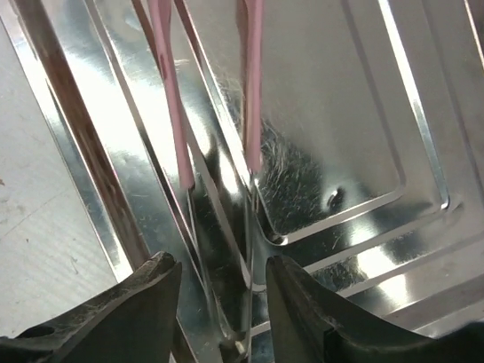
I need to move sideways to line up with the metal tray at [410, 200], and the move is eleven centimetres to the right.
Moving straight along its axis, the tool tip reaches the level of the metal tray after seven centimetres.
